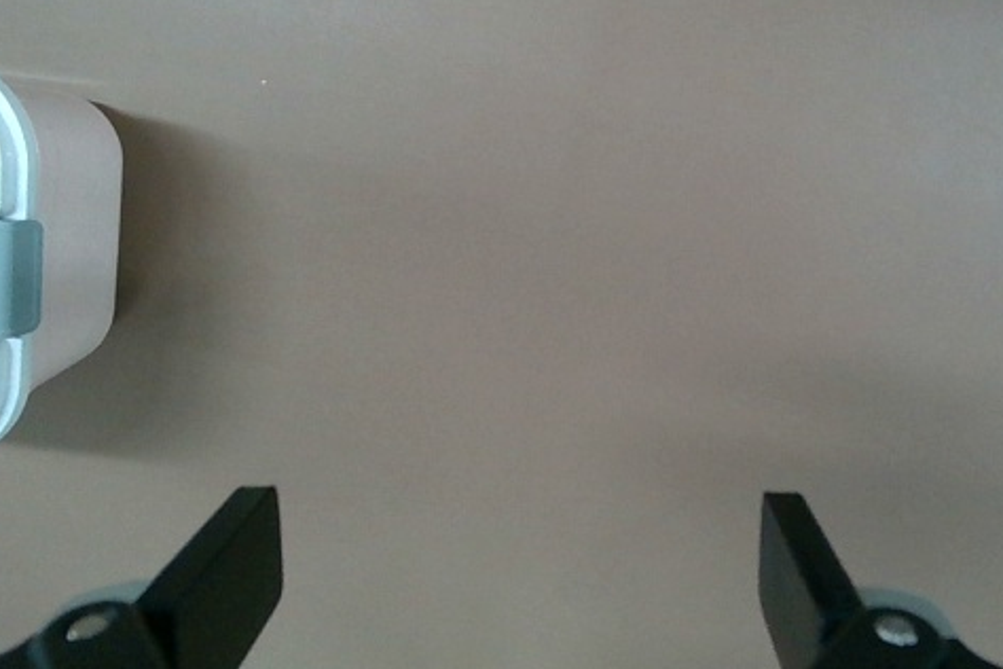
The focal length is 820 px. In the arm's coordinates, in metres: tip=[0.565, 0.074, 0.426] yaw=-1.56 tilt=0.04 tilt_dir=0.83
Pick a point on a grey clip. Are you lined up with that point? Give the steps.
Grey clip: at (3, 280)
Where the gripper would land: (579, 243)
Gap right in the image ~ -0.313 m
Gap up in the image ~ 0.003 m
Image right, in the arm's axes = (cos(yaw), sin(yaw)) = (cos(-1.56), sin(-1.56)) = (0.011, -1.000)
Image up, in the arm's axes = (-sin(yaw), cos(yaw)) = (1.000, 0.011)
Move = gap right * image right + gap up * image up = -0.313 * (0.011, -1.000) + 0.003 * (1.000, 0.011) = (0.000, 0.313) m
New position = tip + move = (0.565, 0.074) + (0.000, 0.313) = (0.565, 0.387) m
Length of the move = sqrt(0.000**2 + 0.313**2) = 0.313 m
Lined up (within 0.02 m)? 0.313 >= 0.02, so no
